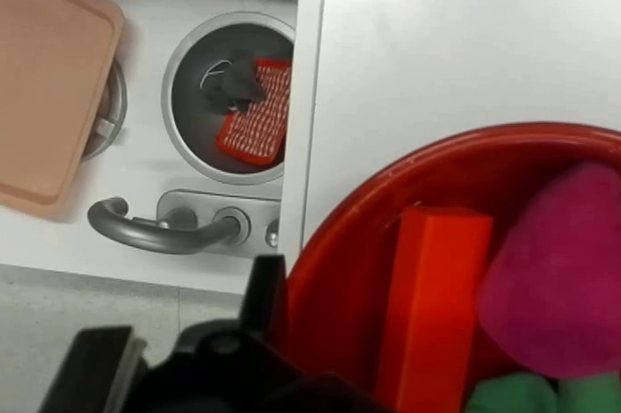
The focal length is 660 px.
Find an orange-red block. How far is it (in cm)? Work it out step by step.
Location: (435, 306)
Edge pixels: (387, 308), (477, 322)
Apparent size = sqrt((477 - 387)^2 + (322 - 308)^2) = 91 px
Physical size ≈ 3.1 cm
Depth = focal length * physical size / apparent size = 660 * 3.1 / 91 = 22.5 cm
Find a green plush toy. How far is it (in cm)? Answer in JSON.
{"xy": [595, 398], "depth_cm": 21.8}
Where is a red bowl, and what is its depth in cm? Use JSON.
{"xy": [555, 133], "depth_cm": 18.9}
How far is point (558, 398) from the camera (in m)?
0.226
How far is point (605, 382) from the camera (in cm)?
21.9
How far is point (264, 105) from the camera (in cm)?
65.1
